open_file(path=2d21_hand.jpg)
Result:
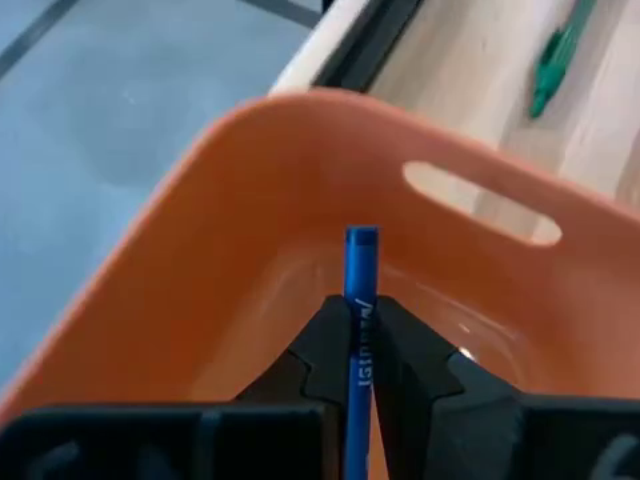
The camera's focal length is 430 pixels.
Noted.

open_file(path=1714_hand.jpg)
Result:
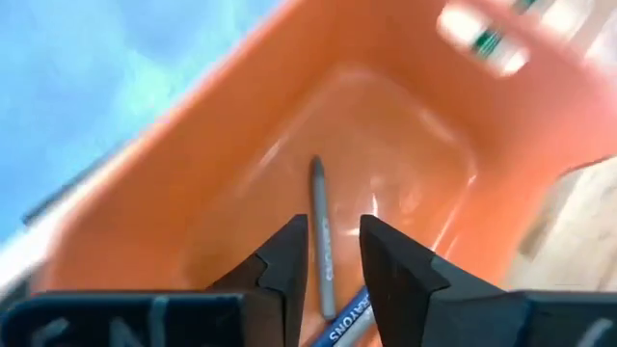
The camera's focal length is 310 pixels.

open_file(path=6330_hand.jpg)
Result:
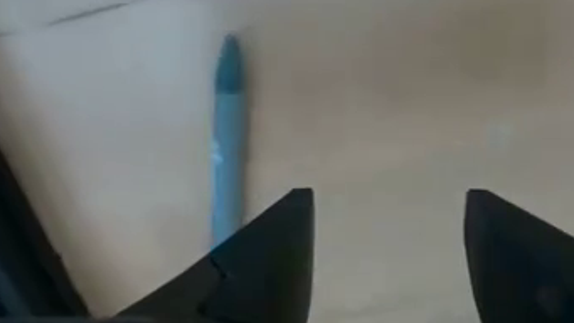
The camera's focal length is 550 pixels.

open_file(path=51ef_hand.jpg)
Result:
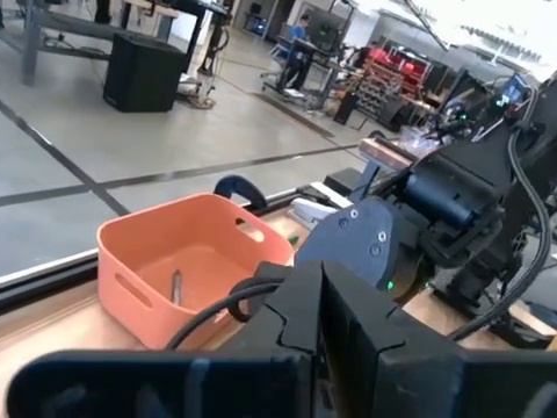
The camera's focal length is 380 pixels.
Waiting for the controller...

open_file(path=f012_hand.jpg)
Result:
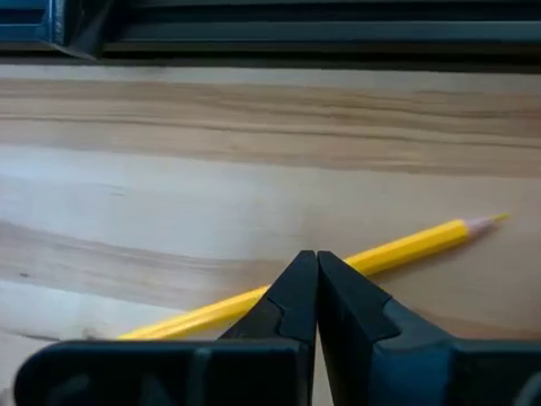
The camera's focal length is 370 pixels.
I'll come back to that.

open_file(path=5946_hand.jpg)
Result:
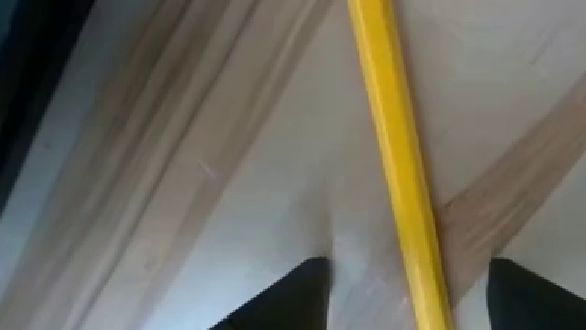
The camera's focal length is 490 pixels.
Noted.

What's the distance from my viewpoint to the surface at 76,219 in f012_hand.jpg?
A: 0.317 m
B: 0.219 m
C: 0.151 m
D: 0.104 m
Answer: C
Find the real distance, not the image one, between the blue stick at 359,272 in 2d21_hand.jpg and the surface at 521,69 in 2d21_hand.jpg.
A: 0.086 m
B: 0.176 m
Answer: B
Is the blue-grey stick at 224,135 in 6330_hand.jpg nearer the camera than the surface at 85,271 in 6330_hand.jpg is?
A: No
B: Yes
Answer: B
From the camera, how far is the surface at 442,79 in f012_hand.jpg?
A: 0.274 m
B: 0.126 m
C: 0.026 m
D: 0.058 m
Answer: B
